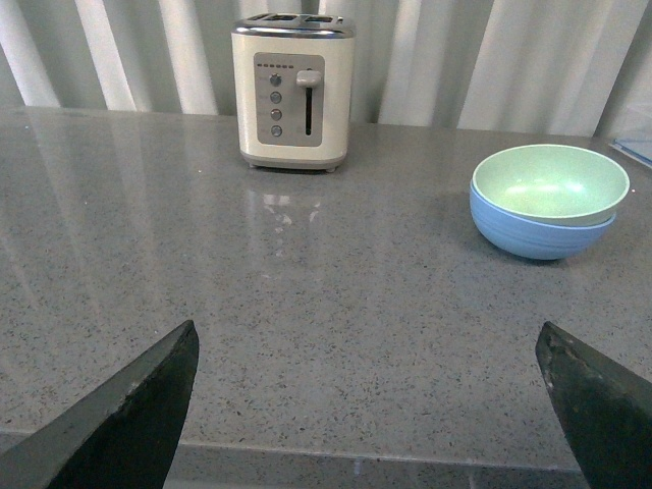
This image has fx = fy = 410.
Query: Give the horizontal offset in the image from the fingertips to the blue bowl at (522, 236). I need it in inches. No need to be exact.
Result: right: 7 inches
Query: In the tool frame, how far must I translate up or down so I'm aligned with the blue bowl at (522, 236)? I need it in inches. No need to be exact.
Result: down: 4 inches
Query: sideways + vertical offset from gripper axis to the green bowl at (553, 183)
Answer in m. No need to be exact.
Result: right: 0.24 meters, then down: 0.09 meters
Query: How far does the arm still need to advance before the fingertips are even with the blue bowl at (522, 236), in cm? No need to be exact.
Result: 25 centimeters
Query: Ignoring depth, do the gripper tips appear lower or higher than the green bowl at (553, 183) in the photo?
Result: lower
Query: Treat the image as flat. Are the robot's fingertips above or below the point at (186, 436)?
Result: above
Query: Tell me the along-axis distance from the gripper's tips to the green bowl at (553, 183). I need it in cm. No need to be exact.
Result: 34 centimeters
